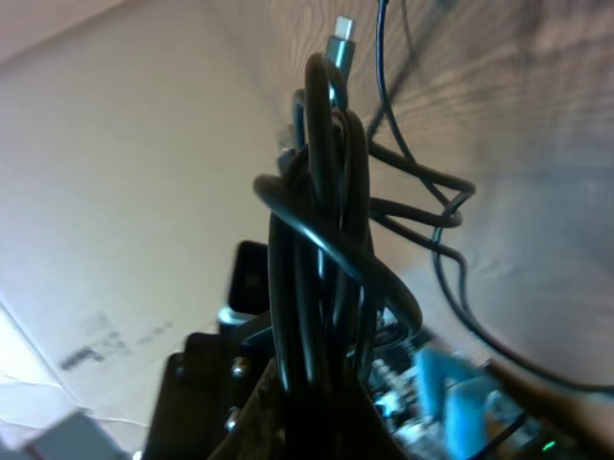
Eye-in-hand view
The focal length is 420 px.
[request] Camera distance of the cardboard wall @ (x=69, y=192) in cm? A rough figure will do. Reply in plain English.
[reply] Approximately 83 cm.
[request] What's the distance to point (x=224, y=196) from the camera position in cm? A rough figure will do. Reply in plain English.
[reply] It's 89 cm away.
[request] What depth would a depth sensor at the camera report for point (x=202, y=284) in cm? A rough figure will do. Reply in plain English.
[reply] It's roughly 90 cm from the lens.
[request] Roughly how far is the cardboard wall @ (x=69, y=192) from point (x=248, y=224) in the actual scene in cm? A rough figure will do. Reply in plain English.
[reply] Roughly 35 cm in a straight line.
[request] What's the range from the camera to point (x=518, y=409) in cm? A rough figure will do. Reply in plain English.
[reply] Depth: 47 cm.
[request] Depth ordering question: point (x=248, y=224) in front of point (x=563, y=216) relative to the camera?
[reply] no
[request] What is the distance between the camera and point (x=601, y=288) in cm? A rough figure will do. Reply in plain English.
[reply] Looks like 25 cm.
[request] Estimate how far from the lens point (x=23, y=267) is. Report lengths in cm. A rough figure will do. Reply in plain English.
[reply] Roughly 83 cm.
